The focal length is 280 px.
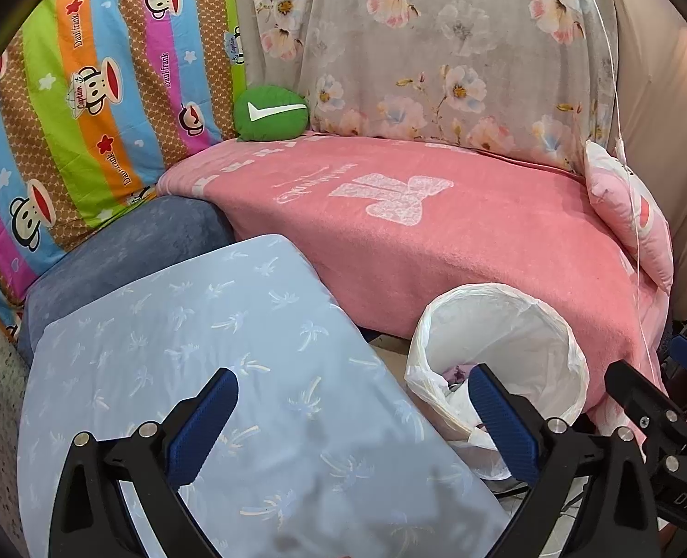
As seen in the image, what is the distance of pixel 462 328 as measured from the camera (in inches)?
16.58

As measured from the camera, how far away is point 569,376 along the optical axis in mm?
273

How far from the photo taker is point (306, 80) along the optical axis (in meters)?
1.047

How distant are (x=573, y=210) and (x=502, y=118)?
42.5 centimetres

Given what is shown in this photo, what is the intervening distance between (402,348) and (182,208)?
29.89 inches

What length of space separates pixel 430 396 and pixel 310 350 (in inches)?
6.05

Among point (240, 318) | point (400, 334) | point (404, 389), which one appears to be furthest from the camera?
point (400, 334)

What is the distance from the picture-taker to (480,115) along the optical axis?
2.525ft

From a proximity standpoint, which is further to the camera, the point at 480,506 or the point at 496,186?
the point at 496,186

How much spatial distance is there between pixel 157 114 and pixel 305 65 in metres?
0.656

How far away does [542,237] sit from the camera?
0.443 meters

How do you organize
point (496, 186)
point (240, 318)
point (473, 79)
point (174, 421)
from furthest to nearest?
1. point (473, 79)
2. point (496, 186)
3. point (240, 318)
4. point (174, 421)

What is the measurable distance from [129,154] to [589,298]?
131.9cm

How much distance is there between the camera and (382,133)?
3.444 feet

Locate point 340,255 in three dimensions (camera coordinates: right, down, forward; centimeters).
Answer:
(-0.6, -4.4, 54.5)

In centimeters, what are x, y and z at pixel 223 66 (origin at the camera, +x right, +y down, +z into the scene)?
(-53.3, -93.0, 89.6)

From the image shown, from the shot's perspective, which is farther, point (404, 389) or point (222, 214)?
point (222, 214)

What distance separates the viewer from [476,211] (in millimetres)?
522

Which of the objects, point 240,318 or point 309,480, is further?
point 240,318

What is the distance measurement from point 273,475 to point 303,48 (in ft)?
4.503

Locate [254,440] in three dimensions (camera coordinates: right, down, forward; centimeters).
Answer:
(-9.3, 16.5, 24.7)

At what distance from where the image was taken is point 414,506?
0.612 feet

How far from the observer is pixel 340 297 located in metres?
0.601
